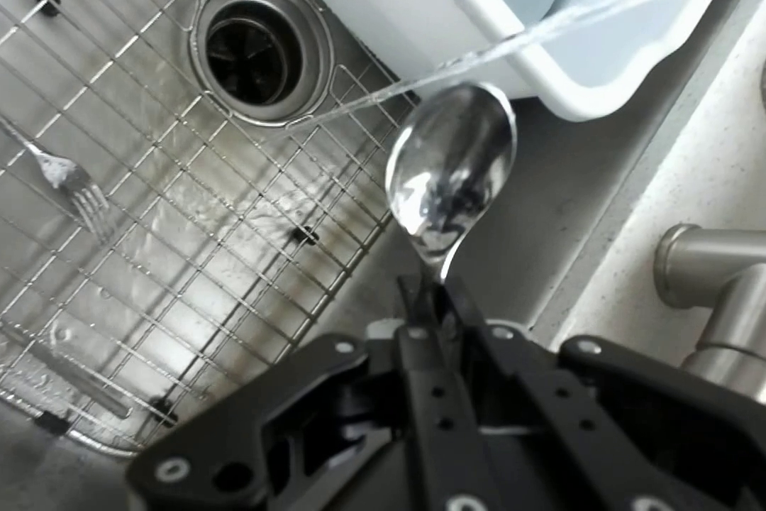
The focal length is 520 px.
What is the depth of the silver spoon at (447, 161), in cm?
15.8
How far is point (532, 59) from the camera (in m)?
0.315
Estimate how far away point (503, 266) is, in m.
0.358
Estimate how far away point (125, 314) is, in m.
0.400
